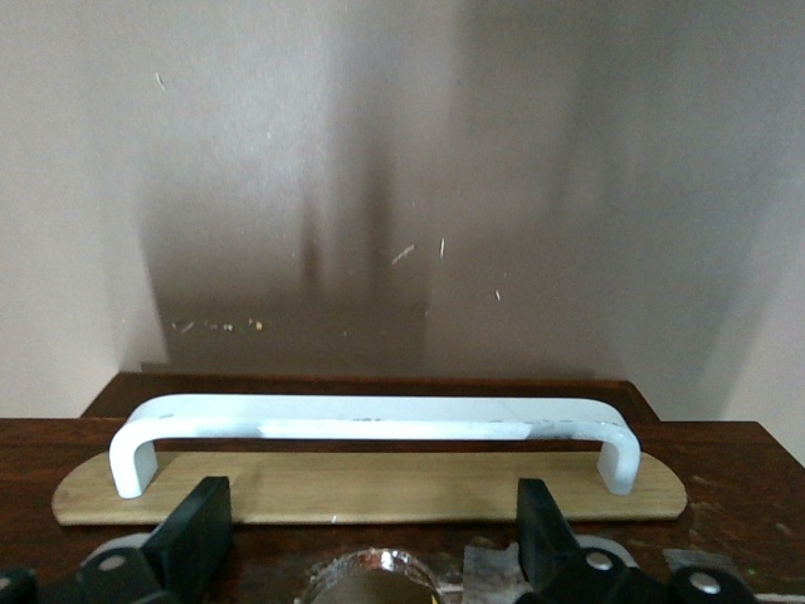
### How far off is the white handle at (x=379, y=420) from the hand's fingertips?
approximately 1.1 in

